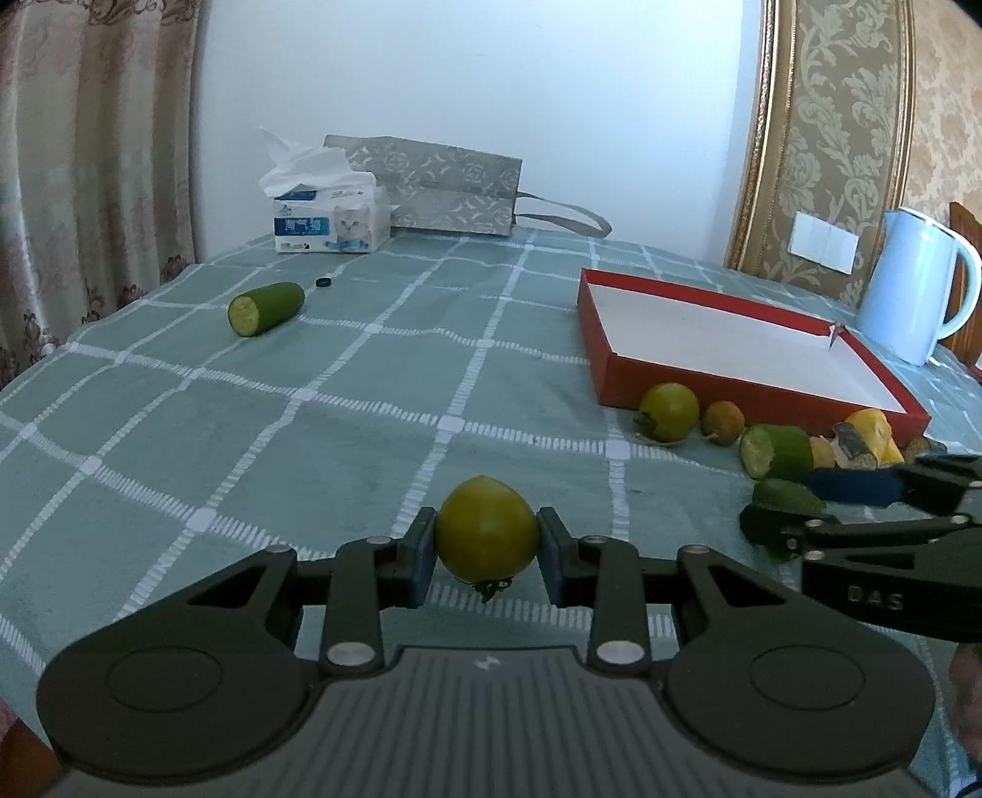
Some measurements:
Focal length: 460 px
The tissue box near <332, 221> stays where it is. Does the round green fruit near <488, 534> need to be moved left or right to reach it?

Left

To end up at the round green fruit near <488, 534>, does the tissue box near <332, 221> have to move farther from the camera or closer to it?

Closer

Against the grey bag near <442, 188>, is the round green fruit near <488, 534> farther from or nearer to the camera? Reply farther or closer.

Closer

With the gripper camera view in mind, would the round green fruit near <488, 534> be wider than 5 centimetres? Answer yes or no.

No

In the displayed image, does the grey bag near <442, 188> lie down or up relative to the round green fruit near <488, 534>?

Up

To get the round green fruit near <488, 534> onto the tissue box near <332, 221>, is the required image direction down or up?

Up

